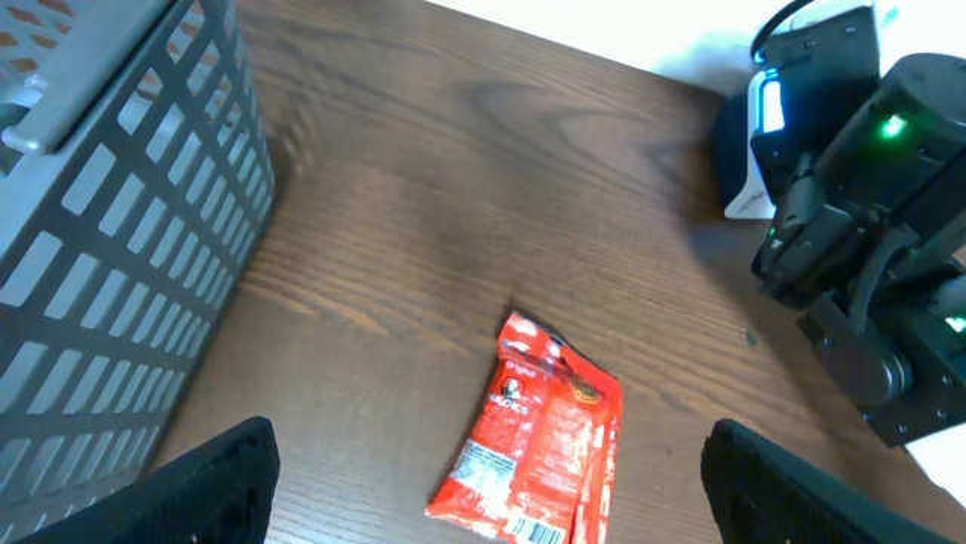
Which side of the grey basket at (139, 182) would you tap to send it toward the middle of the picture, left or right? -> left
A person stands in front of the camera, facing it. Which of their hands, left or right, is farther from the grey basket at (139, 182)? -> left
